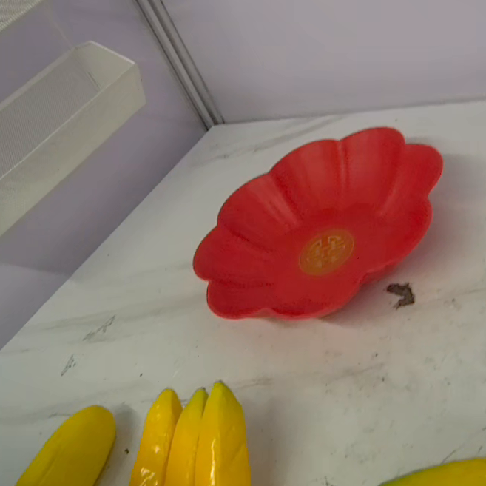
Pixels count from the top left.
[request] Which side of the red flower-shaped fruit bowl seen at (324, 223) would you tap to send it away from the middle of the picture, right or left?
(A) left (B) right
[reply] A
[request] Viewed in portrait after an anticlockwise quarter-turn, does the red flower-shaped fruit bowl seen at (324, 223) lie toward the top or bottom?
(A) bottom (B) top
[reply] B
